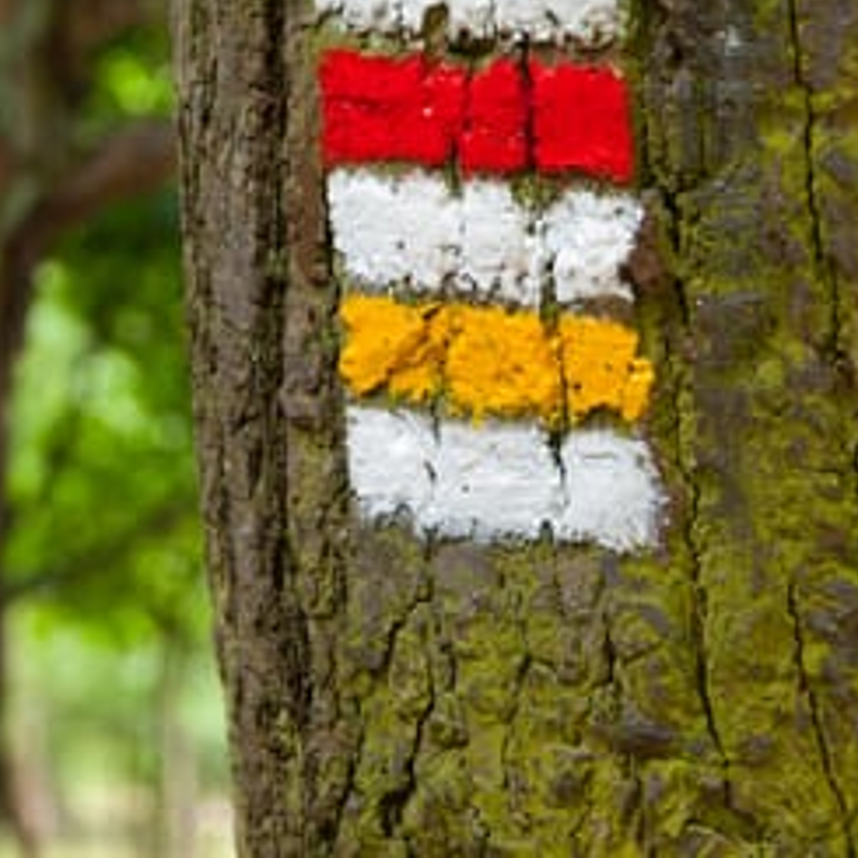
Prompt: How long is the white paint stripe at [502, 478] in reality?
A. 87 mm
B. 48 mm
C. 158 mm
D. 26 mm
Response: A

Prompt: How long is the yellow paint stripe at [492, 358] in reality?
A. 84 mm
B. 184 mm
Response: A

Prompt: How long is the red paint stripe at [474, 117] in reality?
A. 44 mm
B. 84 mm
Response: B

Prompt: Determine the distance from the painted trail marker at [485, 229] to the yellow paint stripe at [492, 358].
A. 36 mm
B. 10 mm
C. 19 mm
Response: A

